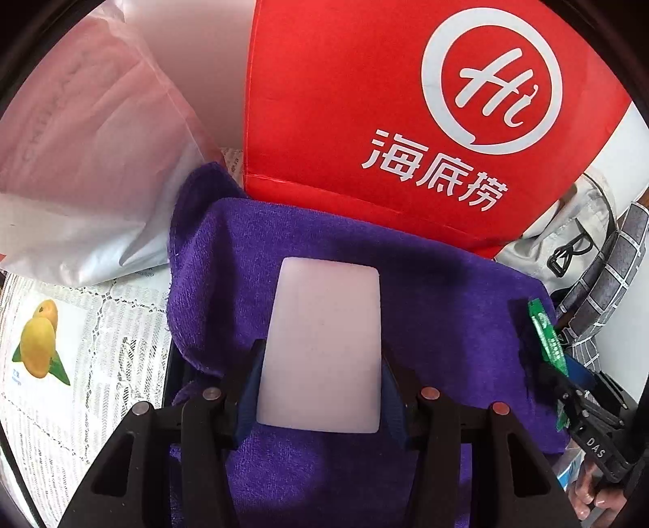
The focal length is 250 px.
camera-nearest of pixel (314, 440) and the red paper bag located at (385, 102):
red paper bag located at (385, 102)
spatial distance the red paper bag located at (385, 102) to pixel (481, 185) (m):
0.079
pixel (481, 185) depth (m):
0.121
estimated 3D distance, pixel (343, 90) to pixel (318, 90) (m):
0.011
pixel (276, 390) depth estimate (m):
0.097
which nearer pixel (106, 321) vs pixel (343, 90):
pixel (343, 90)
pixel (375, 318)/pixel (318, 90) closer to camera:
pixel (318, 90)
